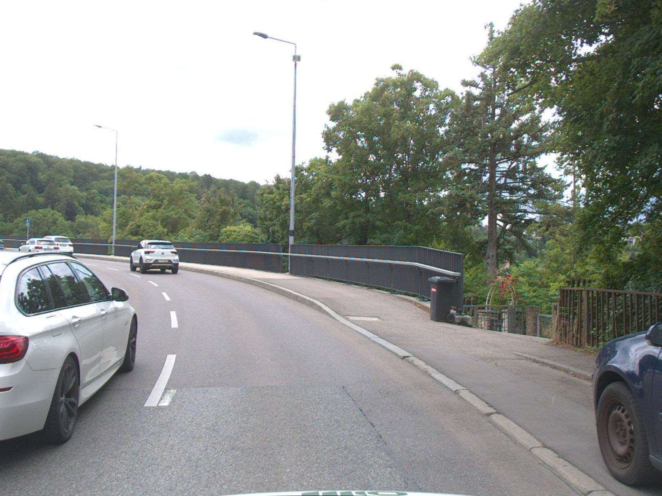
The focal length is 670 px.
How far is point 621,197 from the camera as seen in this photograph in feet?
32.7

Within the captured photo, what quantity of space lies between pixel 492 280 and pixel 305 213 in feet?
41.1

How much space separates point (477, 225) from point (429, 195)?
2.87 metres

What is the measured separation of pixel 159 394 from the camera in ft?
22.8

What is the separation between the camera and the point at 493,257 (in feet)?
86.3

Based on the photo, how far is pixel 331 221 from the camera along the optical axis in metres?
33.2

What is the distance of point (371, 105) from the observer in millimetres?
29087

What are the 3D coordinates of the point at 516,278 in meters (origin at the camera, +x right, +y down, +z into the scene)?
(6.09, 0.95, 22.06)

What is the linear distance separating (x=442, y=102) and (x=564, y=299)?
18610 mm

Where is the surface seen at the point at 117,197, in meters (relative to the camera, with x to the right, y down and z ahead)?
(-18.09, -4.08, 56.39)

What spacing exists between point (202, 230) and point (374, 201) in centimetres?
2121

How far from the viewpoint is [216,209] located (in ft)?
162

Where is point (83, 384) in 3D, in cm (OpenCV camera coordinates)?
(-214, 112, 575)

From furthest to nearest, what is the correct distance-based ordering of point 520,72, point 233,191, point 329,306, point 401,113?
point 233,191
point 401,113
point 329,306
point 520,72

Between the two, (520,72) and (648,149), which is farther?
(520,72)

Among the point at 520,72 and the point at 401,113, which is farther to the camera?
the point at 401,113

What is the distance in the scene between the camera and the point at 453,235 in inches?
1250

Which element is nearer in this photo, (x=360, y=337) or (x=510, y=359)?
(x=510, y=359)

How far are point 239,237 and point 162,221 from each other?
847 inches

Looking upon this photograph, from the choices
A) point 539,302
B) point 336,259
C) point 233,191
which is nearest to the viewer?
point 539,302

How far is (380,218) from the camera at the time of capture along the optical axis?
2942 centimetres

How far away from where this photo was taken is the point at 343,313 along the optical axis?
14.9 meters

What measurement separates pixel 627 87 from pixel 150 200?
62.9 meters
